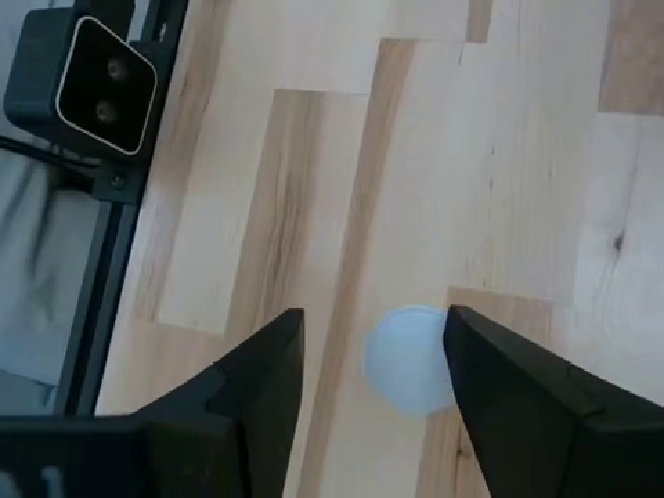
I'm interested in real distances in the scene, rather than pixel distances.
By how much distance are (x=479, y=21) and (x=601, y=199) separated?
0.286ft

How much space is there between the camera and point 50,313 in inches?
16.93

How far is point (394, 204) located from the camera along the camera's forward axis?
0.593 ft

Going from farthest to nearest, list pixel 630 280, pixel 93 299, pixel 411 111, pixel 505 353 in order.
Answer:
pixel 93 299 → pixel 411 111 → pixel 630 280 → pixel 505 353

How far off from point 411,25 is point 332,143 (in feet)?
0.20

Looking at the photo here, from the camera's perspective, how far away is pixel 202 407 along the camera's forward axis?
0.06 meters

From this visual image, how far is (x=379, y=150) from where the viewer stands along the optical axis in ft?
0.61

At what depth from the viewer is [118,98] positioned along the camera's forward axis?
183 mm

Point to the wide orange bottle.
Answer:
(410,363)

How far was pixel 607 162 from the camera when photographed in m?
0.16

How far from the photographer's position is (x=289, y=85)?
0.654 feet

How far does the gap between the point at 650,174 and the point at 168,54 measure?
21.1 cm

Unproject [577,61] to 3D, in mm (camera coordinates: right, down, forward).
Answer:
(95, -73, 172)

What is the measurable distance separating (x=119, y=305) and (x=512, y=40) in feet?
0.67

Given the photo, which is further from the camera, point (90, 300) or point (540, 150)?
point (90, 300)

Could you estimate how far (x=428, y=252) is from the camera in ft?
0.57

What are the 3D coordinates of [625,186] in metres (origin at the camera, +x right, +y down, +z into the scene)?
(0.107, -0.023, 0.162)

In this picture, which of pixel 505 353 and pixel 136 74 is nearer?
pixel 505 353
